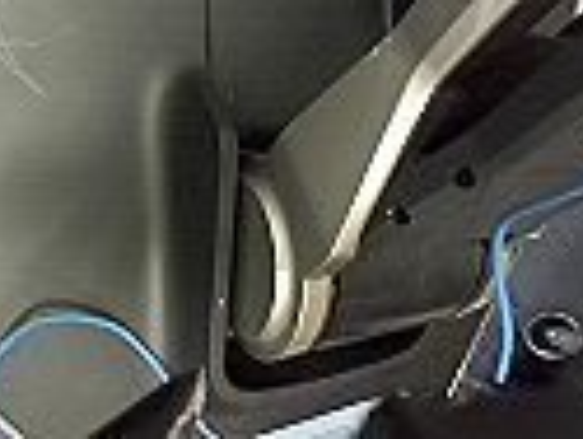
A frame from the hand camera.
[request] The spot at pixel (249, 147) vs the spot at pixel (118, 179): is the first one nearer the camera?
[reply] No.
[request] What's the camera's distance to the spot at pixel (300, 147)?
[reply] 20.7cm.
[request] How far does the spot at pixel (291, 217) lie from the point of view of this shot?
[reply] 21.3cm.
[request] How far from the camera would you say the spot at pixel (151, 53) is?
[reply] 24.1cm.
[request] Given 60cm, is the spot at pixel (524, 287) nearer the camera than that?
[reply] No.
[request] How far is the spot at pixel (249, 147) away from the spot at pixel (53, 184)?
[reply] 13.7cm.
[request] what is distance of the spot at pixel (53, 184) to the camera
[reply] 22.1cm.
